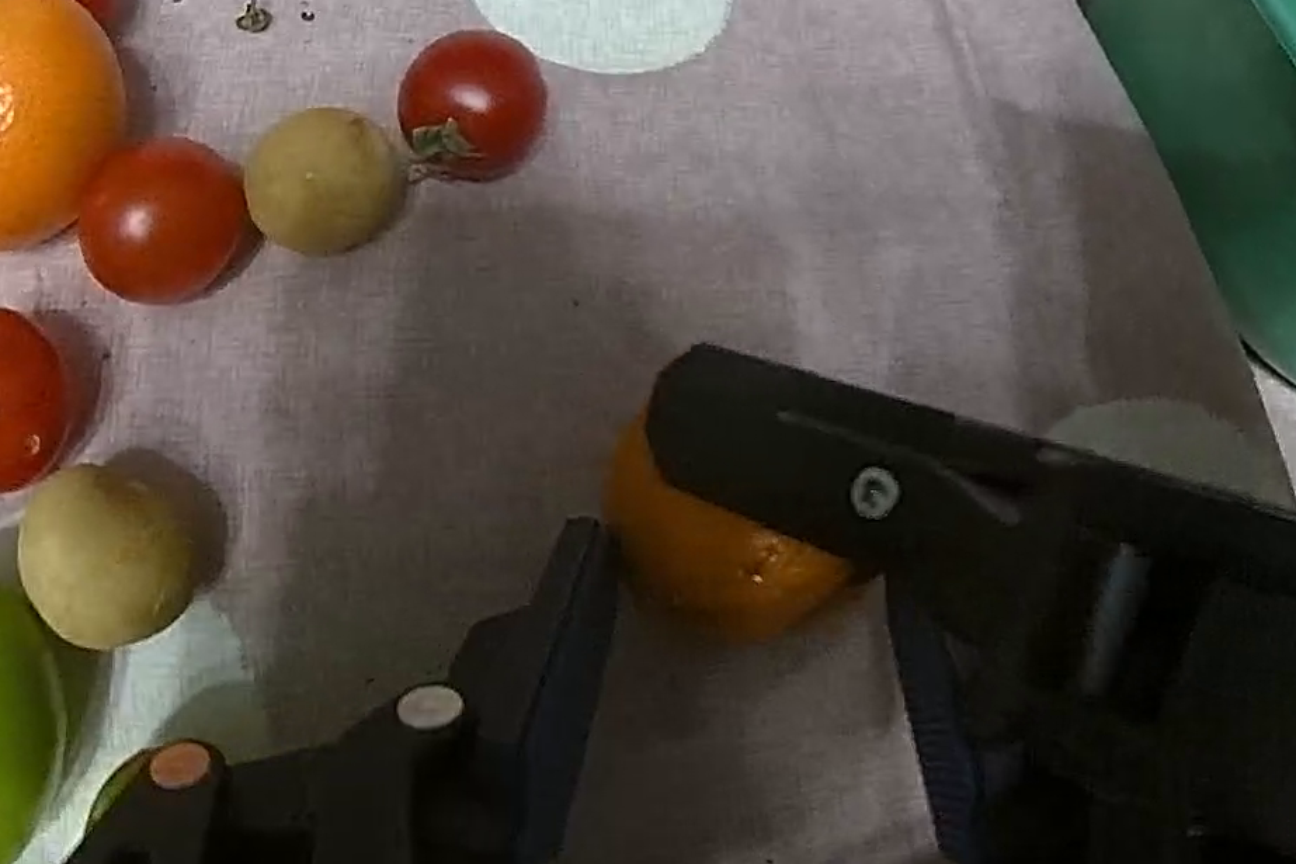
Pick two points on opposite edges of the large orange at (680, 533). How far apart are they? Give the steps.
Real span ≈ 3.4 cm
Edge pixels: (608, 482), (802, 619)
Apparent span = √((802 − 608)² + (619 − 482)²) = 237 px
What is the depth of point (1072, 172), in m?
0.191
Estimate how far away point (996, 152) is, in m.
0.195
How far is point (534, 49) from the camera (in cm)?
17.6
